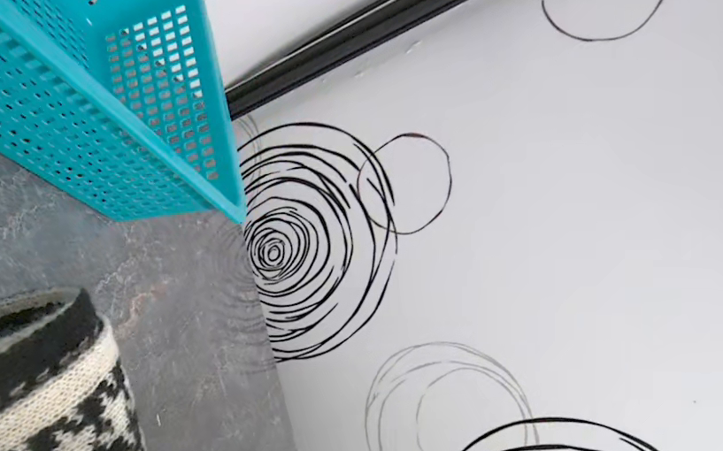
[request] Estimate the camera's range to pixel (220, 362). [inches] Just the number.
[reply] 23.6
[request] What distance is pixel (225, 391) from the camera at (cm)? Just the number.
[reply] 58.7
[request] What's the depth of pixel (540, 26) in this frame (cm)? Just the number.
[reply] 84.6
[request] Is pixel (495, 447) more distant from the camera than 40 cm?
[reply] yes
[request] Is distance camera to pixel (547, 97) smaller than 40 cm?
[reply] no
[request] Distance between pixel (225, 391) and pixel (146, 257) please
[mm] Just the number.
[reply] 166
